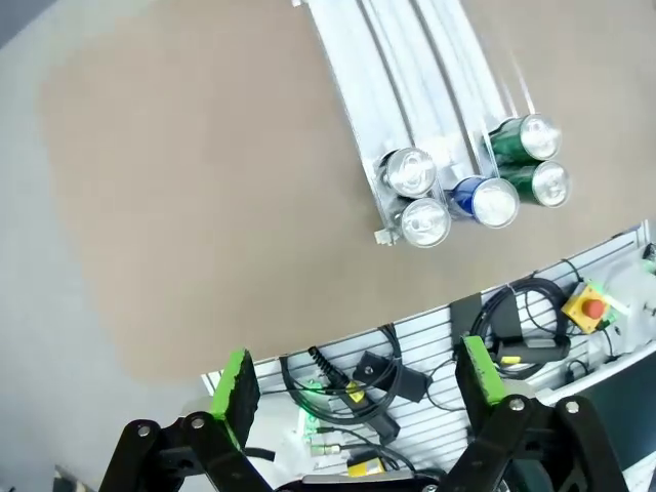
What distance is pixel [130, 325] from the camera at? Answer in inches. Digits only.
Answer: 21.6
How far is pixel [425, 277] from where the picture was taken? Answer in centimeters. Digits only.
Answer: 51.4
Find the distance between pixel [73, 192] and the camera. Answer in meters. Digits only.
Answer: 0.512
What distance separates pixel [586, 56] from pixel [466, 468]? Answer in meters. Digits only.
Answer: 0.646
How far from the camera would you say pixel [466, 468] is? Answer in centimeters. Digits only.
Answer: 7.2
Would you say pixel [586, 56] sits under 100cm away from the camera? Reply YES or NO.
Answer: YES.
